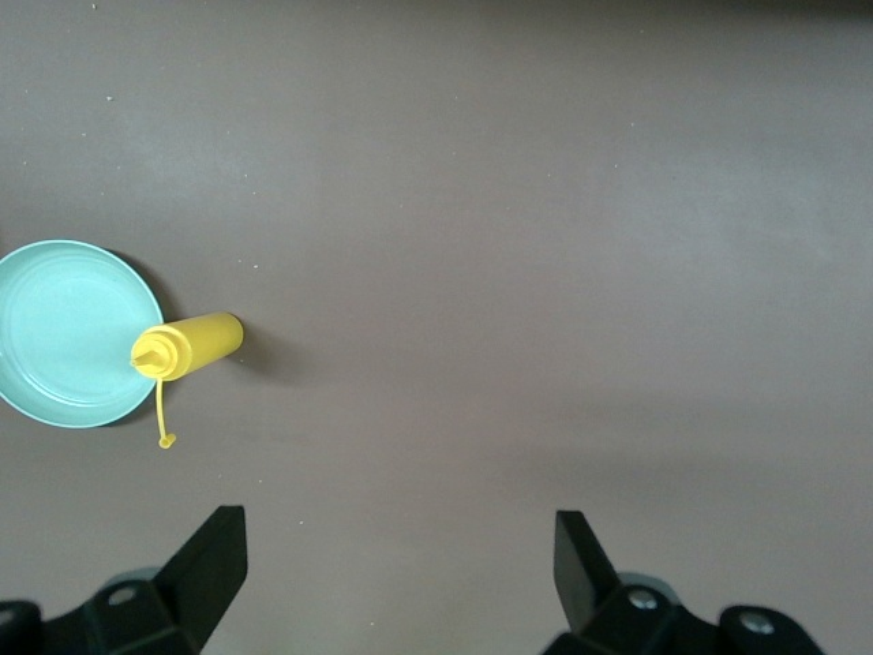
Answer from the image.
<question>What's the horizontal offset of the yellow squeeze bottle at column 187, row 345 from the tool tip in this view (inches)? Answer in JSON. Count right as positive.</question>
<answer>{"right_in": -7.8}</answer>
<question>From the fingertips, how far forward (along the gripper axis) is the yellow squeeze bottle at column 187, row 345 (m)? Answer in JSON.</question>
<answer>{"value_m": 0.283}</answer>
